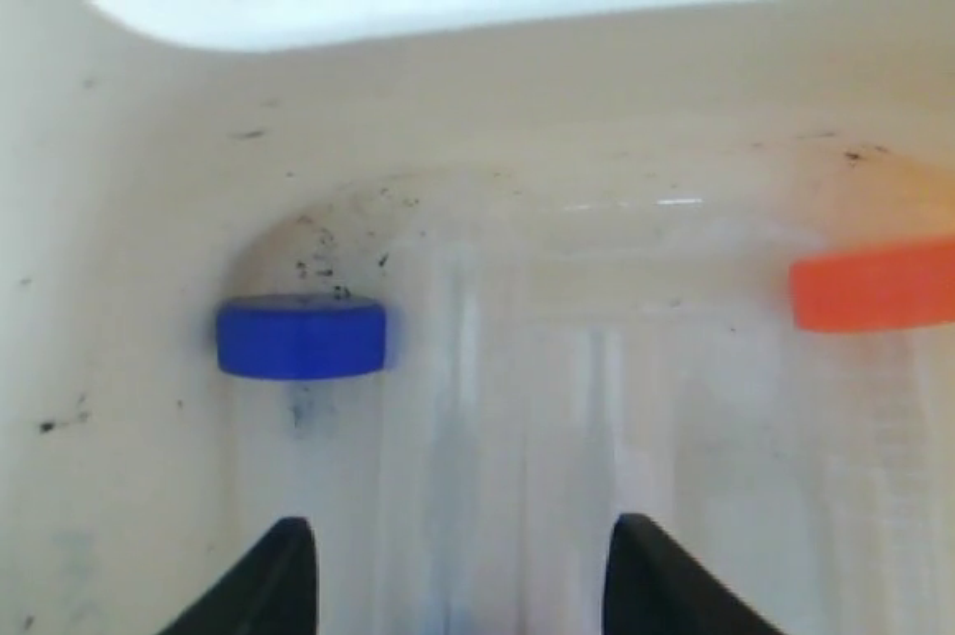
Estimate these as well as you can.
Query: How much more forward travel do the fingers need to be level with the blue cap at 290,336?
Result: 4.1 cm or so.
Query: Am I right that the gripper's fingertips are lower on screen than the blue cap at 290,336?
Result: Yes.
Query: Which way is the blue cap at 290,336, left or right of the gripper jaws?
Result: Pretty sure it's left.
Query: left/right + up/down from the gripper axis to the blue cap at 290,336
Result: Shift 3.1 cm left and 2.3 cm up.
